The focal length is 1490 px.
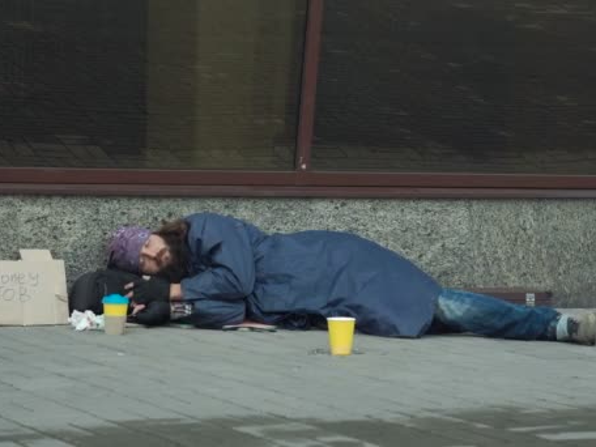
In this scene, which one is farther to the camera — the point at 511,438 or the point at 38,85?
the point at 38,85

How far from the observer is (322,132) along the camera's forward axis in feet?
31.1

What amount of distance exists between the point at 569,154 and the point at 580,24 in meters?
0.91

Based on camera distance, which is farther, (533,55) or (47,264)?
(533,55)

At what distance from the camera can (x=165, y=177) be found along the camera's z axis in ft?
29.1

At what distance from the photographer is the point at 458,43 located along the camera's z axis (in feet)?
32.5

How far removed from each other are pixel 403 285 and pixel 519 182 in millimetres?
2116

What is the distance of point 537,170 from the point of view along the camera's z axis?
1028 cm

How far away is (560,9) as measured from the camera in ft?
33.6

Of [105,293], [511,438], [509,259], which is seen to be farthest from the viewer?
[509,259]

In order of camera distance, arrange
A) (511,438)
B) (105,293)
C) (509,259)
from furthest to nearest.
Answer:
(509,259), (105,293), (511,438)

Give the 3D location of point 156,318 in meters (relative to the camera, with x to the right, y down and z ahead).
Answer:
(-0.77, 0.52, 8.09)

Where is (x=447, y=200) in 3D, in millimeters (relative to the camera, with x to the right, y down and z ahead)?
(980, -150, 9783)

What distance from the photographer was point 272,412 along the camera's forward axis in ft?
19.3

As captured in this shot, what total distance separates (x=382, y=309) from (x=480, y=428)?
2477 millimetres

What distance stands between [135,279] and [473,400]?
248cm

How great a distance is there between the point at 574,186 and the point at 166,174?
307 centimetres

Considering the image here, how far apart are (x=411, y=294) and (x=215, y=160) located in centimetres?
159

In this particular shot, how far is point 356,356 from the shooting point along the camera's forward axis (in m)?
7.49

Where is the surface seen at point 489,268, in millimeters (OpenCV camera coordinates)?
(1269, 299, 9907)

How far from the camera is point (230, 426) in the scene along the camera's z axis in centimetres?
558

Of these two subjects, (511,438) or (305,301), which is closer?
(511,438)

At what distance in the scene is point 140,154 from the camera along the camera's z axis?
8.86 metres
